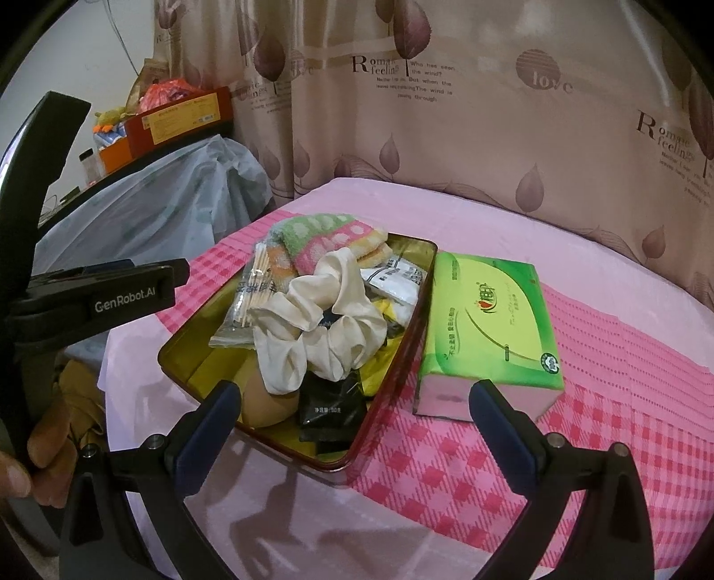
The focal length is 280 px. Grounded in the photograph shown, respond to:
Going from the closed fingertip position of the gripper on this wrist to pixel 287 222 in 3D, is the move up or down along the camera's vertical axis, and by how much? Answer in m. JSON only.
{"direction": "up", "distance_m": 0.096}

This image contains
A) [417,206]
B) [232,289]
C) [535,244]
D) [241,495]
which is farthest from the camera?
[417,206]

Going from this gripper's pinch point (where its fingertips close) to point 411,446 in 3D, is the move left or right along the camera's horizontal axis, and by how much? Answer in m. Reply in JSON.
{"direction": "right", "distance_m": 0.038}

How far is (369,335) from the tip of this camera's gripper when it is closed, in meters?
0.07

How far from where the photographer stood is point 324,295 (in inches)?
7.08

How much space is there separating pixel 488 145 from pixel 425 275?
0.35m

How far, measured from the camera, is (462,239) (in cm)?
38.2

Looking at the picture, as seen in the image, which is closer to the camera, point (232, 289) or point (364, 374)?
point (364, 374)

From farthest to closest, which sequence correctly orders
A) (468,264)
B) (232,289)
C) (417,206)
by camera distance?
1. (417,206)
2. (232,289)
3. (468,264)

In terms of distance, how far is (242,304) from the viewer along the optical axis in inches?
9.00

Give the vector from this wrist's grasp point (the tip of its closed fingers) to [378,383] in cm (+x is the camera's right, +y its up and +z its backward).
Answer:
(1.7, -2.7, -7.6)

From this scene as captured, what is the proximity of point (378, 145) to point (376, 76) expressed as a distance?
0.16 metres

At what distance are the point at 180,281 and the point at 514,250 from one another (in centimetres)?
40.3

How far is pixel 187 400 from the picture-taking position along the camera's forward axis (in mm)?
209

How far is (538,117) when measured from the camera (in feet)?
1.01

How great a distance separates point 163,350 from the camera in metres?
0.19

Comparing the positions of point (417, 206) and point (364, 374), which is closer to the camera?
point (364, 374)

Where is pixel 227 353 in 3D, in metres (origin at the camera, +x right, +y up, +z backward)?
(-0.124, -0.052, -0.245)

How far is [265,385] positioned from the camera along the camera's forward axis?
167mm

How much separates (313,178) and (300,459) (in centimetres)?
60.9

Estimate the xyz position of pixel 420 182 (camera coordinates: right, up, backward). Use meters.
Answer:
(0.137, 0.249, -0.540)

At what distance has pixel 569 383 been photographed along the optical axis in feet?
0.62

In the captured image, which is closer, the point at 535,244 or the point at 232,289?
the point at 232,289

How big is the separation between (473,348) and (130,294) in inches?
7.37

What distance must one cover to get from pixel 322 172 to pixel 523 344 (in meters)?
0.60

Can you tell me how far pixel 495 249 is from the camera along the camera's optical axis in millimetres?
357

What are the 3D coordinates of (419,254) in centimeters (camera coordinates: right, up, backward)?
(6.9, 4.9, -29.2)
